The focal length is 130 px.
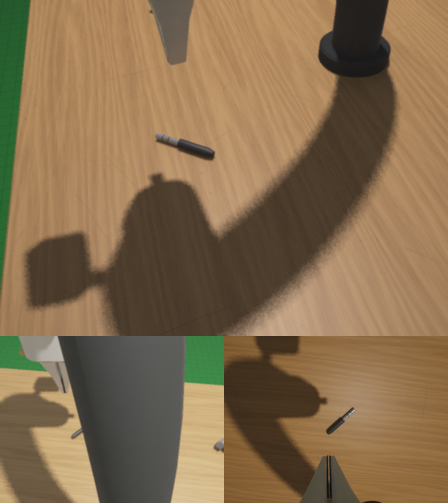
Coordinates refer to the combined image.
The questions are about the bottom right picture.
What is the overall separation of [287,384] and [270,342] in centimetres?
7.0

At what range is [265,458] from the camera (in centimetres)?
26.7

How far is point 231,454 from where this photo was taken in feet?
0.847

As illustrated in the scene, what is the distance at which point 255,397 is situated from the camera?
8.83 inches

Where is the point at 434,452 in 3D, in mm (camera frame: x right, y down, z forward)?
(209, 70, 289)

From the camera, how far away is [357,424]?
0.255 m

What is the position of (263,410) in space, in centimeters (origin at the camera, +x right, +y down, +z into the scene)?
(-13.9, -1.7, 23.3)

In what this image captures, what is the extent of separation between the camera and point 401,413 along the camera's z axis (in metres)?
0.254

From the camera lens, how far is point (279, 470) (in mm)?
279

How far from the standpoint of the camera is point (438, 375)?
0.236 m

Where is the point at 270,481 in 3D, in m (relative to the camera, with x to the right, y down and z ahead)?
(-0.152, 0.143, 0.287)

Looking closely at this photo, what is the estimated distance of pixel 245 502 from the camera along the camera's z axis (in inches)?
11.90

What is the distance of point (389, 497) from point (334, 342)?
0.362 meters

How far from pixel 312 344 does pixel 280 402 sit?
0.380 ft

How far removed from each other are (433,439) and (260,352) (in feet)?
1.214

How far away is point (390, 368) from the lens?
226 mm
